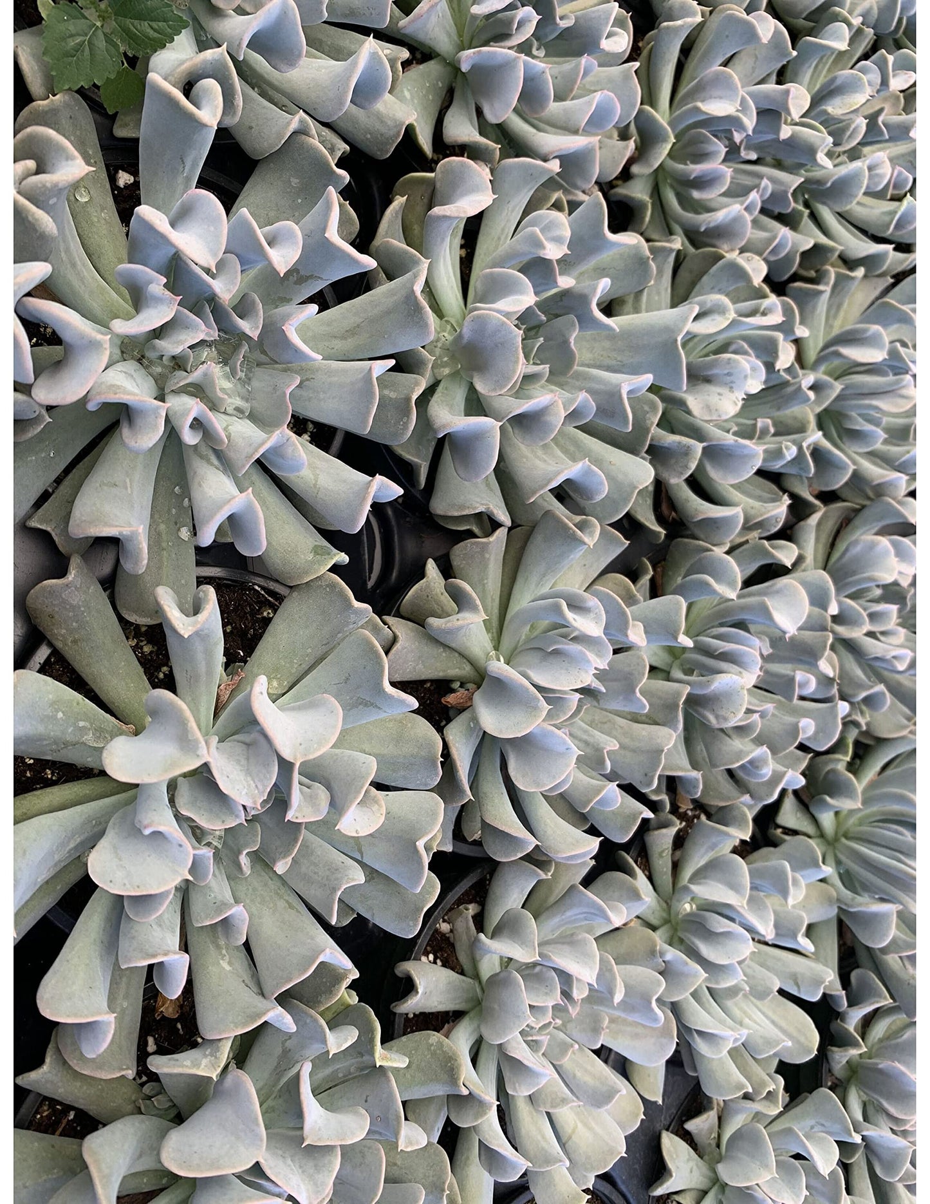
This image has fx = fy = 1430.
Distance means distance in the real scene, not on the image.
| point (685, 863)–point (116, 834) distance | 337 millimetres. |
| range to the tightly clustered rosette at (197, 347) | 531 millimetres. |
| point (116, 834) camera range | 506 millimetres. |
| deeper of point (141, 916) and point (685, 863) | Point (685, 863). |
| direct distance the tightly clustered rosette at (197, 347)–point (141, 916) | 208 millimetres. |
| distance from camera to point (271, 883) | 557 millimetres. |
